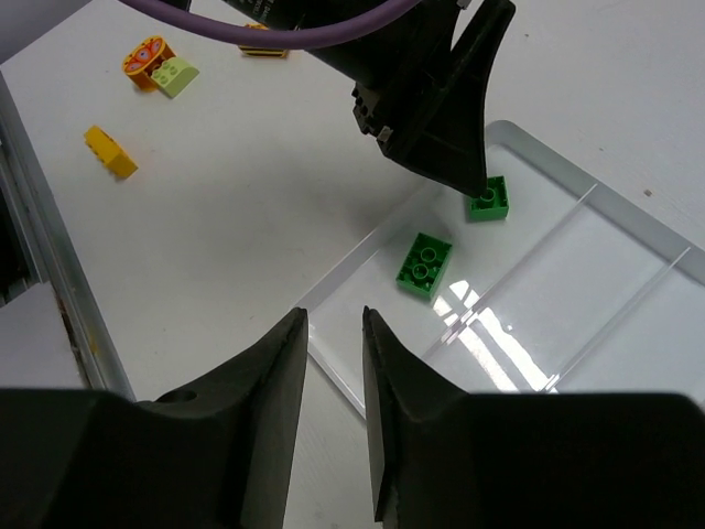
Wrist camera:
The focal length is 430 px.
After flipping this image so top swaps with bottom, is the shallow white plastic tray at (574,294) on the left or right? right
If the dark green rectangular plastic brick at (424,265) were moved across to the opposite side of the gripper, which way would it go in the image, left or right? left
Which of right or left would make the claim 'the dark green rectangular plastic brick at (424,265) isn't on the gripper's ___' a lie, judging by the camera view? right
